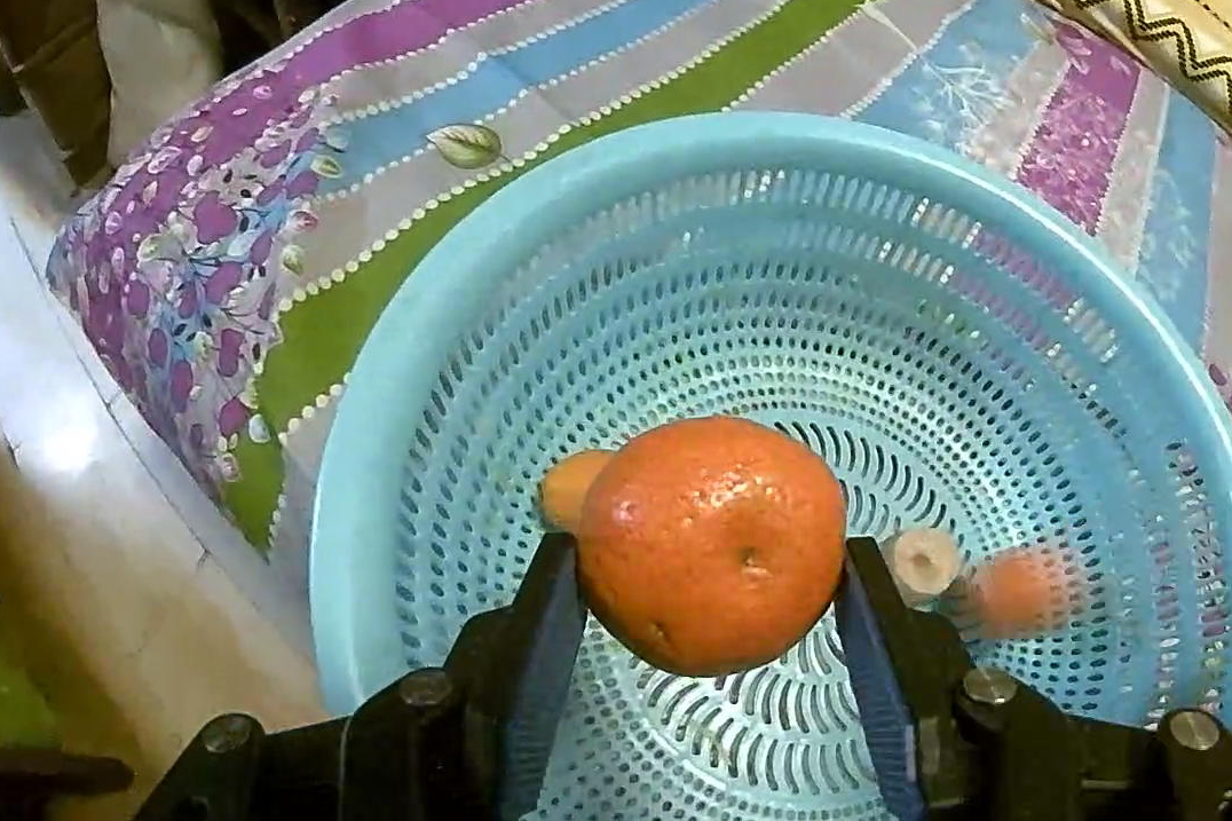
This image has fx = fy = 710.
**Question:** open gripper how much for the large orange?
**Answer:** 1.7 inches

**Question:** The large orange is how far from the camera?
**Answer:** 4.0 inches

